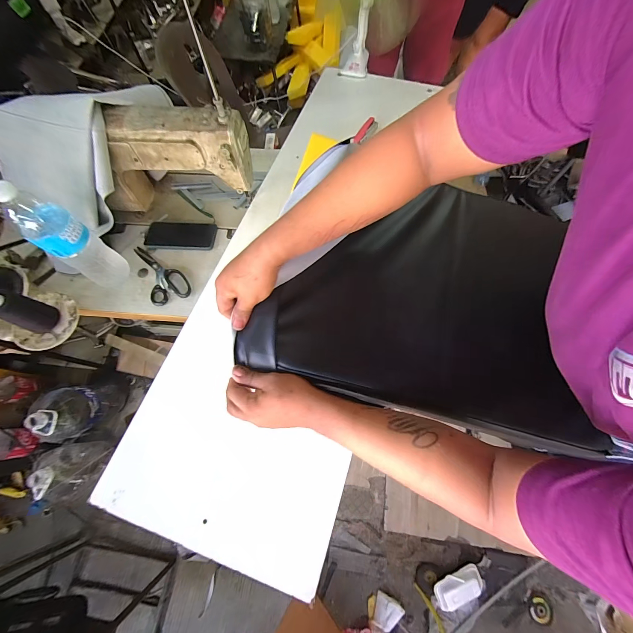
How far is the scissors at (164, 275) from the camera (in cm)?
63.7
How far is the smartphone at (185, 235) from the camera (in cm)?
67.1
